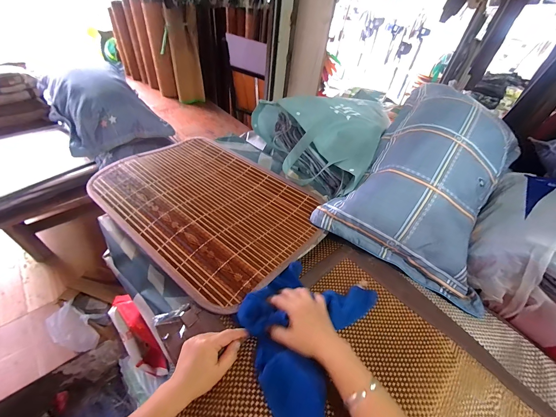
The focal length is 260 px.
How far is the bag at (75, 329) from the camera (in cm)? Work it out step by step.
Opposite edges: (45, 319), (98, 342)
Actual size ≈ 23.3 cm
Size in pixels = √((98 - 45)² + (342 - 319)²) = 58 px
Distance from the camera = focal length × actual size / size in pixels = 260 × 23.3 / 58 = 104.4 cm
